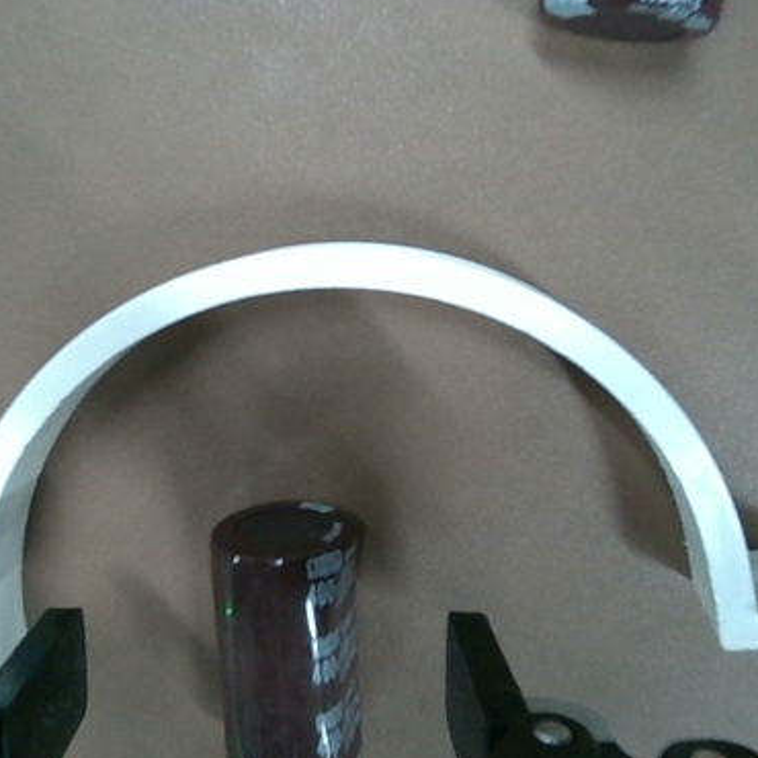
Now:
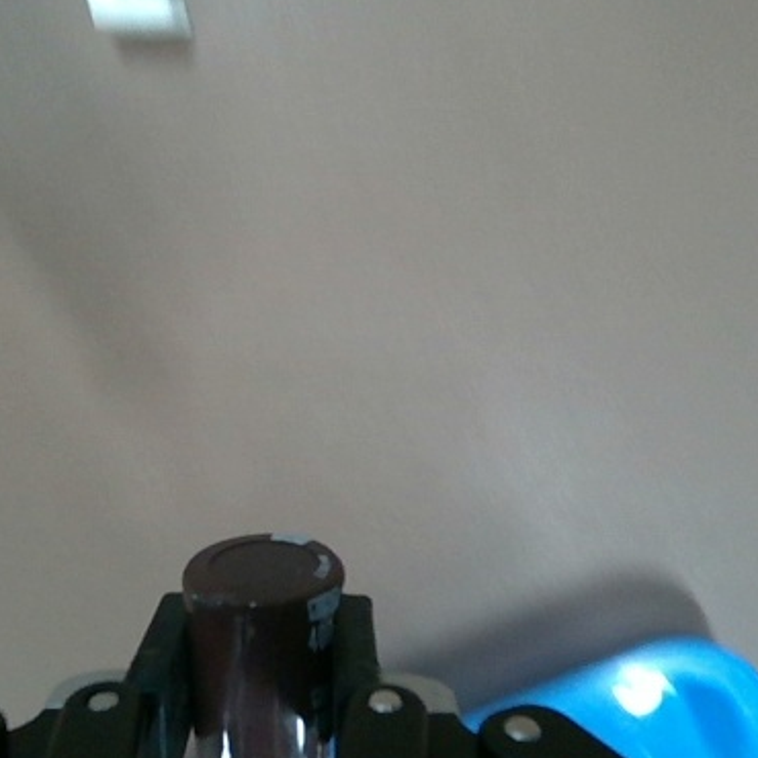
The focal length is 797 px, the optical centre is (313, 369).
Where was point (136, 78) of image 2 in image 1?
[736, 660]
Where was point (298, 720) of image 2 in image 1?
moved
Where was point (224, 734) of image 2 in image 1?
moved
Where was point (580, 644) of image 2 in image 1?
out of view
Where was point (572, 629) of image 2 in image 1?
out of view
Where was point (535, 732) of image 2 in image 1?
on the gripper
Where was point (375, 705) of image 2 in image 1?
on the gripper
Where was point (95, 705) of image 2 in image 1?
on the gripper
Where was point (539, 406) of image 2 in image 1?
out of view
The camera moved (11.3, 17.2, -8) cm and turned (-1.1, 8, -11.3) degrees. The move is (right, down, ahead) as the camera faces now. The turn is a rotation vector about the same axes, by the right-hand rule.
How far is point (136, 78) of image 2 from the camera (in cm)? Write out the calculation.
Same point in image 1: (736, 660)
Lens distortion: small
Corrected for the turn = (736, 660) rotated by (1.1, -8, 11.3) degrees = (543, 689)
Shift in y = 689 - 78 = 611 px
Pixels from centre = 689 - 369 = 320 px
Depth = (focal length * move down - pixels from centre * move ahead) / shift = (797 * 17.2 - 320 * (-8)) / 611 = (13708.4 - (-2560)) / 611 = 16268.4 / 611 = 26.6 cm
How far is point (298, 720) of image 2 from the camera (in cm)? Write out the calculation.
Same point in image 1: it moved, so can't triangulate
Estimated depth: about 14.1 cm
